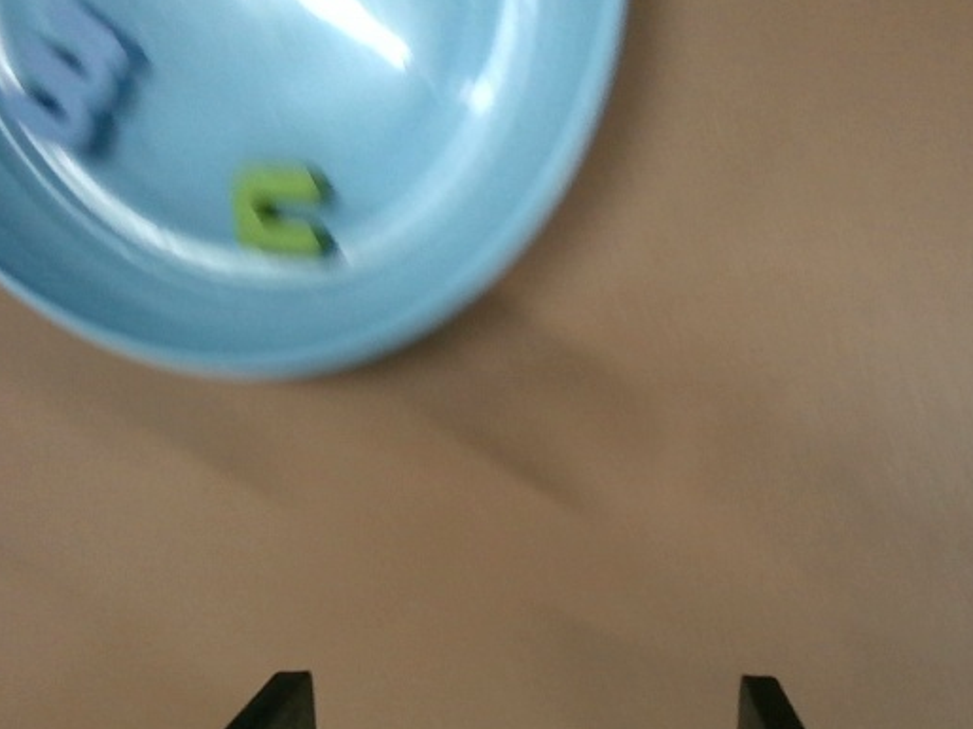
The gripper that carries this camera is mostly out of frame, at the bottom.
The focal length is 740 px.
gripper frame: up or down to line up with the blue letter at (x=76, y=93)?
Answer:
Move the gripper up.
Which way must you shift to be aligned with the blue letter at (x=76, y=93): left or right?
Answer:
Left, as far as I can tell.
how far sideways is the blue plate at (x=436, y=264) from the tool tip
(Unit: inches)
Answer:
1.0 in to the left, roughly.
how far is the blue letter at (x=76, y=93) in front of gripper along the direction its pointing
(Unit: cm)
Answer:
Approximately 4.0 cm.
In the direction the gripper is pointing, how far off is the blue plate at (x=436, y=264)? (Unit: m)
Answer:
0.037 m in the pointing direction.
